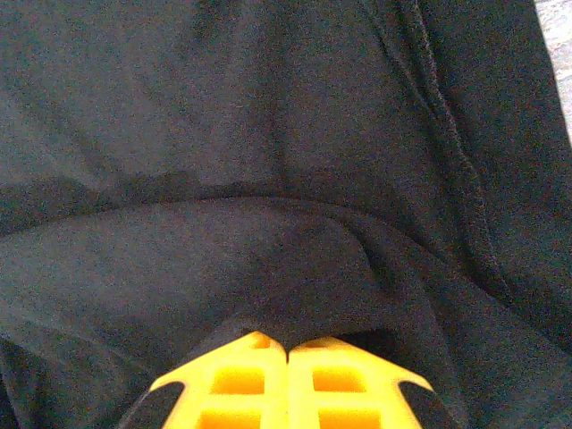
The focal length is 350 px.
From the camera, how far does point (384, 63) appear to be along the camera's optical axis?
11.9 centimetres

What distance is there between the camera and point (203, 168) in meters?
0.15

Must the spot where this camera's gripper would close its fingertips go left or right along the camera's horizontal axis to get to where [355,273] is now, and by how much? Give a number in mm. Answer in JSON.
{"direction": "right", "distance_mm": 20}

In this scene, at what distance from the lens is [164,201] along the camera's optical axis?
16.4cm

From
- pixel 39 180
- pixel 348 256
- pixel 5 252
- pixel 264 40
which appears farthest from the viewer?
pixel 39 180

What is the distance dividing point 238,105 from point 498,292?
0.12 m

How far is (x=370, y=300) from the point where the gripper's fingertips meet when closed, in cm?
2.6

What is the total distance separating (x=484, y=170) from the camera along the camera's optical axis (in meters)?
0.11

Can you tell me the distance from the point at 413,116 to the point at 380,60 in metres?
0.02

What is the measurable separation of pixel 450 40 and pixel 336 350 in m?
0.10

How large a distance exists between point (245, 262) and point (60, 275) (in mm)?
91

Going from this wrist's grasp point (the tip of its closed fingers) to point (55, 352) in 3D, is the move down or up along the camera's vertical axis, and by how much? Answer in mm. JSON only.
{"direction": "down", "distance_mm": 45}

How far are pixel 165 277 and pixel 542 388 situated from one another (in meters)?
0.14

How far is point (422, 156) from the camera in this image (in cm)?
12.1

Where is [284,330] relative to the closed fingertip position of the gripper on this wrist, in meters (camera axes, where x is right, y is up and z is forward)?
(-0.002, 0.007, -0.010)

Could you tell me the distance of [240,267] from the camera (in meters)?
0.13

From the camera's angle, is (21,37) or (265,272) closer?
(265,272)

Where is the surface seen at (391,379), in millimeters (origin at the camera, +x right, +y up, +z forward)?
(19, -31, 64)

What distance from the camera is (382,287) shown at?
113mm

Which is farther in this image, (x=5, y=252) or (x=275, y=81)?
(x=5, y=252)

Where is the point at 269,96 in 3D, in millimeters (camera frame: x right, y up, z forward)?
(-8, 46, 138)

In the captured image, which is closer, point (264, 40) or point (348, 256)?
point (348, 256)

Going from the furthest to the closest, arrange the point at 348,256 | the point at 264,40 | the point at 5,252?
the point at 5,252 > the point at 264,40 > the point at 348,256

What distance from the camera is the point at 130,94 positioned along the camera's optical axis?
0.16m

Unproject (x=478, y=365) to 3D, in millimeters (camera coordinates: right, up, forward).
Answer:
(65, -53, 119)

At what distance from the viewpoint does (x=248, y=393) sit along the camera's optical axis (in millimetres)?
73

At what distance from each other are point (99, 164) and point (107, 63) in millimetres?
48
